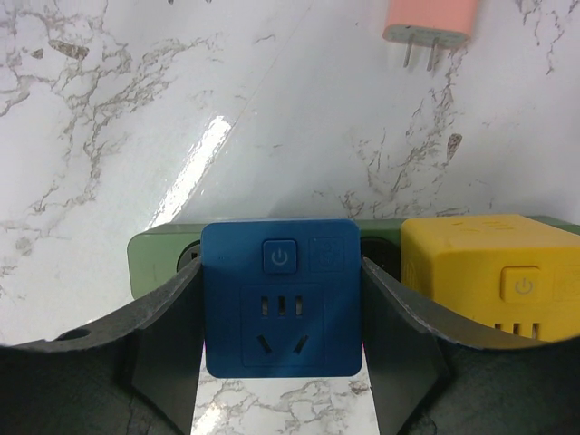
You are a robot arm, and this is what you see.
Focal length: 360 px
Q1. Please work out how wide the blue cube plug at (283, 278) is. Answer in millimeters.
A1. Maybe 57 mm.

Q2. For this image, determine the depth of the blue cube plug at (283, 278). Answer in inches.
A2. Close to 5.1 in.

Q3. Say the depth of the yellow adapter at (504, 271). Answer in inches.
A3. The yellow adapter at (504, 271) sits about 4.8 in away.

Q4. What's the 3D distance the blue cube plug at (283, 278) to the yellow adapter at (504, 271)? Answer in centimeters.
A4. I'd say 7.7 cm.

